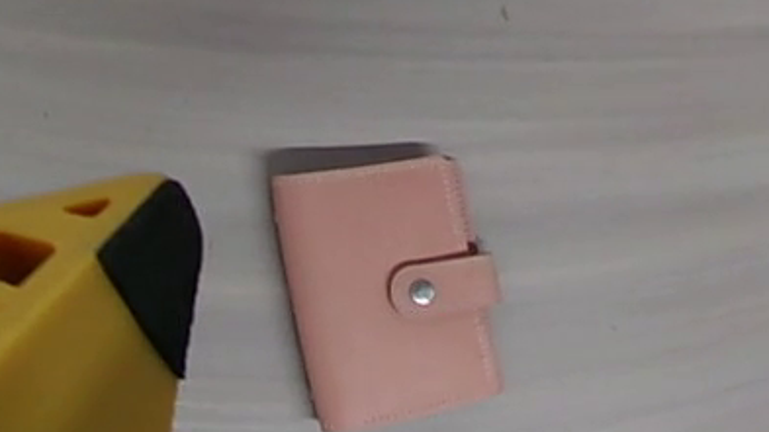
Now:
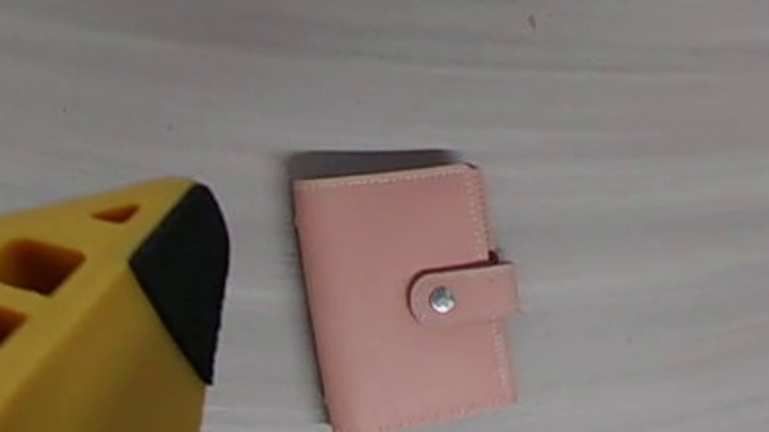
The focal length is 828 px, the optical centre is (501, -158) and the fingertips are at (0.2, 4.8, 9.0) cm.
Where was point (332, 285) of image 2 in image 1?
[313, 278]
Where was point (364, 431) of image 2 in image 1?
[351, 424]
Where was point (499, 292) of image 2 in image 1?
[480, 283]
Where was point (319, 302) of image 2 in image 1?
[301, 296]
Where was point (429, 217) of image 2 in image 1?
[407, 210]
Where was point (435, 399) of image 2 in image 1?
[420, 391]
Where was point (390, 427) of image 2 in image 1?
[377, 420]
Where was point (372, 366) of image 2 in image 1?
[356, 360]
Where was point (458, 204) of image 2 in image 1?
[435, 196]
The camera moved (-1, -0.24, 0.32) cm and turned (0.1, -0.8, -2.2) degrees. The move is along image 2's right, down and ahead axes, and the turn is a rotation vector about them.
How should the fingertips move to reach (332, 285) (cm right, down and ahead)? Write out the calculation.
Same point in image 1: (313, 278)
Lens distortion: too large to triangulate
Depth by eye ≈ 25.7 cm
Right of the camera ≈ -6.1 cm
Down from the camera ≈ 15.8 cm
From the fingertips = (right, down, depth) − fingertips = (-6.1, 15.8, 25.7) − (0.2, 4.8, 9.0) = (-6.3, 11.0, 16.7) cm
If I closed now, would that point be between the fingertips? no
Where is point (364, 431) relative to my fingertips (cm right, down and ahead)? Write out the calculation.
Same point in image 1: (351, 424)
Lens distortion: too large to triangulate
Depth by eye ≈ 23.4 cm
Right of the camera ≈ -5.0 cm
Down from the camera ≈ 21.3 cm
From the fingertips = (right, down, depth) − fingertips = (-5.0, 21.3, 23.4) − (0.2, 4.8, 9.0) = (-5.2, 16.5, 14.4) cm
If I closed now, would that point be between the fingertips? no
